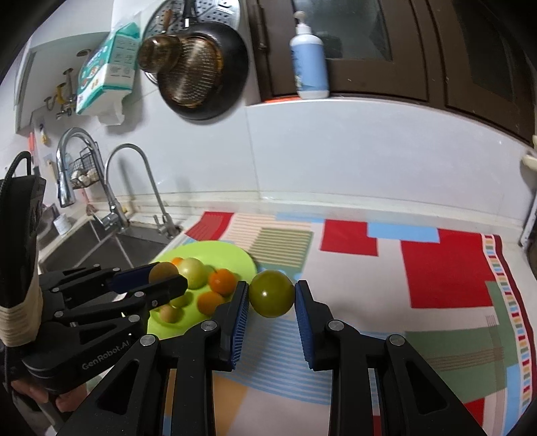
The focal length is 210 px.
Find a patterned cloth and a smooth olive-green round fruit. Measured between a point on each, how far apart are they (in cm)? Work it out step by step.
Patterned cloth: at (436, 268), depth ≈ 26.3 cm
Smooth olive-green round fruit: at (271, 293), depth ≈ 10.7 cm
Gap across the image ≈ 28.0 cm
Depth gap = 26.3 - 10.7 = 15.6 cm
Straight-line distance = √(gap across the image² + depth gap²) = √(28.0² + 15.6²) = 32.1 cm
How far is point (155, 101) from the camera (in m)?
0.383
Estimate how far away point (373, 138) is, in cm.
30.5
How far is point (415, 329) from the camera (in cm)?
19.5
